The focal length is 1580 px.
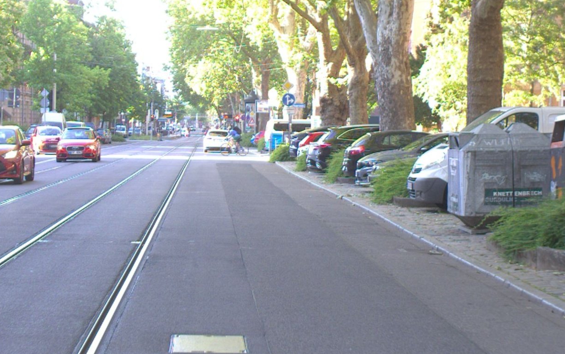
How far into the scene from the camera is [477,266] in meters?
18.6

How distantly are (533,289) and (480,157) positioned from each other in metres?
7.66

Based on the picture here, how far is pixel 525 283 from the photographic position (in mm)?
16296

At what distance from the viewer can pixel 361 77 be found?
235 ft

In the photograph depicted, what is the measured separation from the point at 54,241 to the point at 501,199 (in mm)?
7027

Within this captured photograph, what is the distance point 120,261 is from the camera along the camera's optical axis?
56.9 ft

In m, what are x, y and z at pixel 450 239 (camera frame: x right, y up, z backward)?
(2.33, -0.87, -22.15)

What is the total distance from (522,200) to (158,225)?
17.6ft

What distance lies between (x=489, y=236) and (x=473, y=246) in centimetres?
192

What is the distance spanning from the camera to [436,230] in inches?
954

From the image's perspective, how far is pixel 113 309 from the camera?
42.2ft

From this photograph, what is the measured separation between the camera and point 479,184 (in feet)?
76.9

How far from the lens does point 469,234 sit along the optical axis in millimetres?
22911

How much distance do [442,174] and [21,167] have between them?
14240mm

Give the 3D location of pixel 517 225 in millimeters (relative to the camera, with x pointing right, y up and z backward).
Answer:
(2923, -595, -19835)

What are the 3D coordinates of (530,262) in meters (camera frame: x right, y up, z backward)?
(2.89, -0.99, -18.59)

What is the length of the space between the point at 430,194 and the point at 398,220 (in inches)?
63.1

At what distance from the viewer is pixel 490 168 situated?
23455 mm
